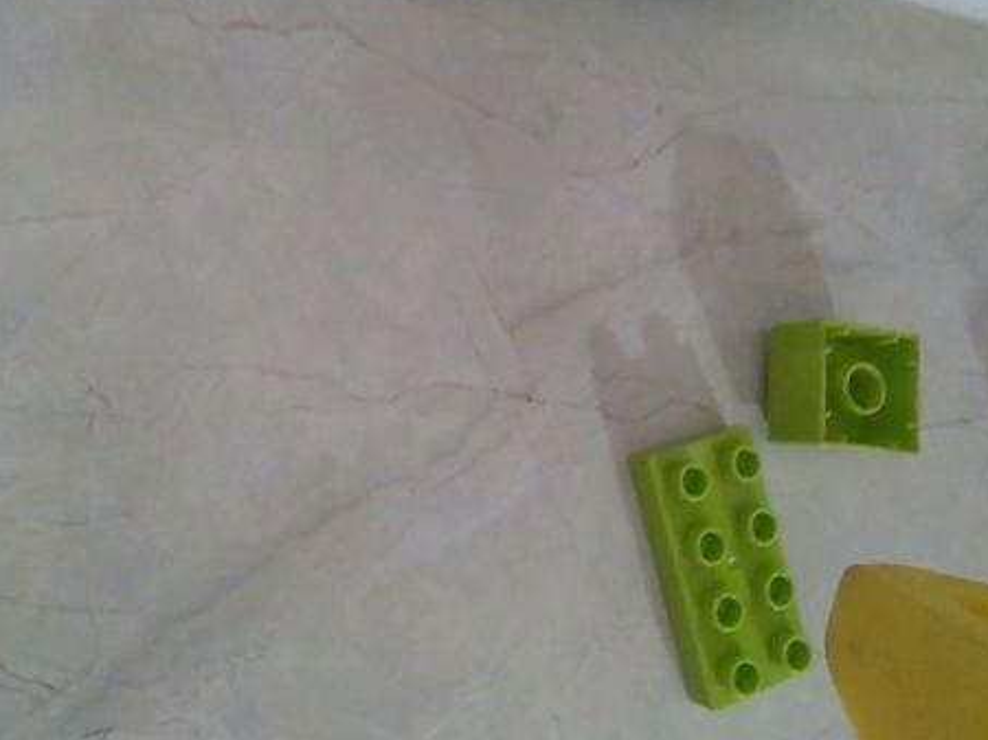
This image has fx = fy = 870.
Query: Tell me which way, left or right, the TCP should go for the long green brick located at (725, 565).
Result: right
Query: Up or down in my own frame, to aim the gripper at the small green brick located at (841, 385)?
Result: down
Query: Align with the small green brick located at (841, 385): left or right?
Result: right
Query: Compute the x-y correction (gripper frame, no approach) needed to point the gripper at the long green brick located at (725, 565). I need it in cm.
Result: right by 8.2; down by 8.1
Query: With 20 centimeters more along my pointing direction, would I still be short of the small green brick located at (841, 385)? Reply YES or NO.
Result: NO
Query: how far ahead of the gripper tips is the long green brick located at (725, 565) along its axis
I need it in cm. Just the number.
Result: 9.1
